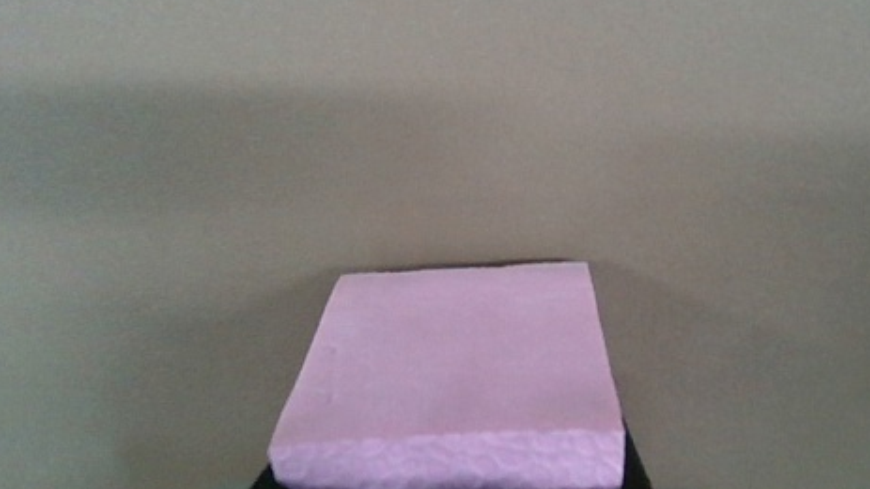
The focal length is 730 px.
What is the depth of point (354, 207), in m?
0.177
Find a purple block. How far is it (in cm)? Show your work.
Pixel: (444, 450)
Edges: (269, 450), (622, 450)
Apparent size = 622 - 269 = 353 px
Physical size ≈ 5.9 cm
Distance from the camera = focal length * physical size / apparent size = 730 * 5.9 / 353 = 12.2 cm
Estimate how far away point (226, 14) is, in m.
0.164
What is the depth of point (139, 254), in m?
0.184
